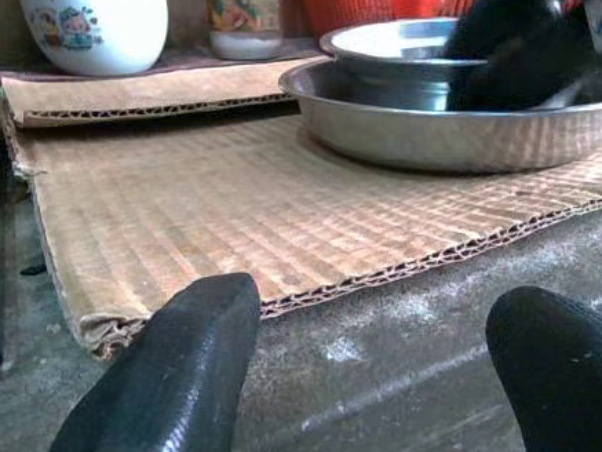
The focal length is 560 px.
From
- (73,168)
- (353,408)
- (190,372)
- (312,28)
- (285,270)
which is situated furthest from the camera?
(312,28)

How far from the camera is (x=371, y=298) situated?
14.2cm

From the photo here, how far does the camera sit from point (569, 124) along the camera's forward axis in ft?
0.636

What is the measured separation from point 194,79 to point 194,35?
23.1cm

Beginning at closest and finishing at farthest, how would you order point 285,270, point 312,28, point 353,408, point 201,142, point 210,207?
1. point 353,408
2. point 285,270
3. point 210,207
4. point 201,142
5. point 312,28

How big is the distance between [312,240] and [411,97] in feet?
0.327

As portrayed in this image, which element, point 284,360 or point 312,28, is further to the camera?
point 312,28

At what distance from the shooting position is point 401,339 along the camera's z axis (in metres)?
0.131

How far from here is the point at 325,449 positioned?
0.377 ft

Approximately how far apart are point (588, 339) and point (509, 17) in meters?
0.186

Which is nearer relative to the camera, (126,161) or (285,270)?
(285,270)

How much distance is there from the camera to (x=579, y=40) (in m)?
0.193

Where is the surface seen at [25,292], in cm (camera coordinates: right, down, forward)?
(-7.5, 1.8, 15.7)

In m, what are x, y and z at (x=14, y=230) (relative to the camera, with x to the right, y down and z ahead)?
(-0.097, 0.002, 0.196)

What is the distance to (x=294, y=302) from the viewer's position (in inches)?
5.05

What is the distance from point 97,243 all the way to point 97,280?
0.027 metres

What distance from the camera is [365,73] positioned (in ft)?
0.776

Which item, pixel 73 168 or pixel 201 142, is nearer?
pixel 73 168

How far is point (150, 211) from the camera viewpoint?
0.191 meters

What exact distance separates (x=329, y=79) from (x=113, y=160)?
0.108 m

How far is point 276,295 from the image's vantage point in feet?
0.419

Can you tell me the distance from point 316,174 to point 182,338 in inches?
5.99

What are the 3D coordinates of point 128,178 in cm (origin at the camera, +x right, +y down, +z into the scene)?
(-6.7, -1.8, 22.6)
